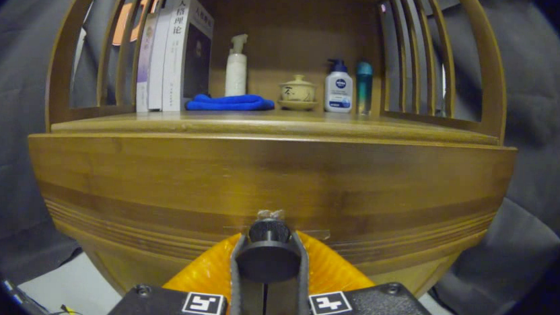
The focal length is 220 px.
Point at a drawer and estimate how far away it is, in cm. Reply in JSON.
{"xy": [266, 202], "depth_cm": 14.6}
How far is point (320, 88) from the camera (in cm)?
49.2
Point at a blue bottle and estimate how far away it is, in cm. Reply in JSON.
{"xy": [365, 82], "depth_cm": 46.4}
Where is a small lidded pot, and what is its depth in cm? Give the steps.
Pixel: (297, 91)
Endpoints: (280, 92), (316, 92)
Size in pixels = 316 - 280 = 36 px
Actual size: about 7.4 cm
Depth = focal length * actual size / size in pixels = 220 * 7.4 / 36 = 45.2 cm
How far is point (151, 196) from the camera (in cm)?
14.8
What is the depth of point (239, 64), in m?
0.44
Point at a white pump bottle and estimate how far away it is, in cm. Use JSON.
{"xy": [236, 67], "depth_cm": 44.1}
